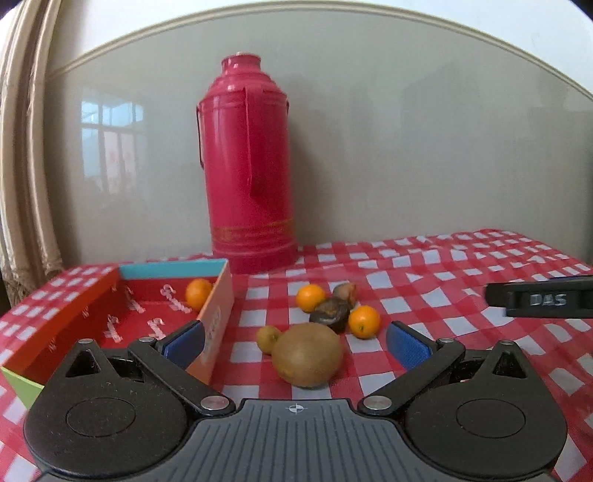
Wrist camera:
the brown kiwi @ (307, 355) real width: 5.1 cm
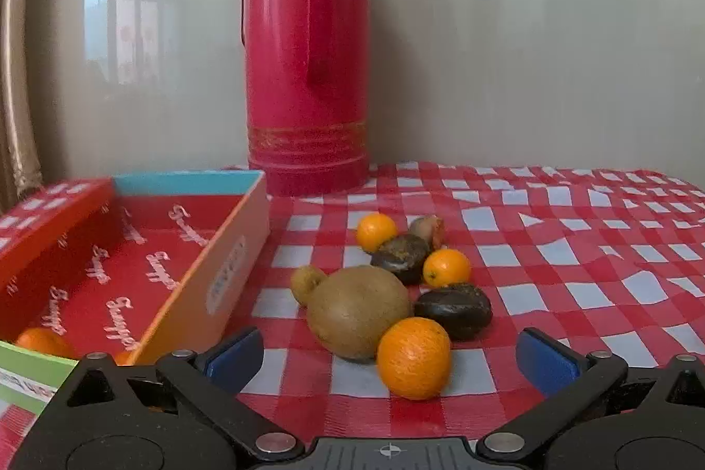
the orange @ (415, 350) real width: 3.5 cm
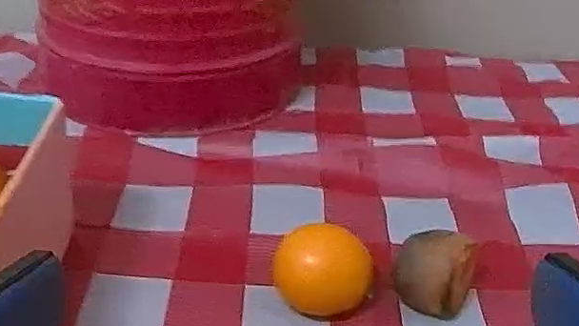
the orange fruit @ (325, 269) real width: 3.4 cm
